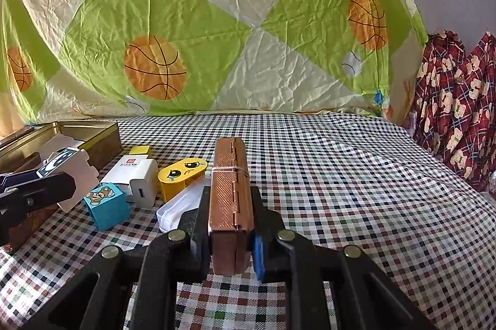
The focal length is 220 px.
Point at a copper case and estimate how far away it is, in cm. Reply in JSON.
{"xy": [230, 216], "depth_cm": 8.4}
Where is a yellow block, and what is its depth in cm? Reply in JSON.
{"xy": [185, 171], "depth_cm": 23.2}
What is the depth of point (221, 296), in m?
0.122
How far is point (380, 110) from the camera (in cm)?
48.7
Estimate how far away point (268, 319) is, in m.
0.102
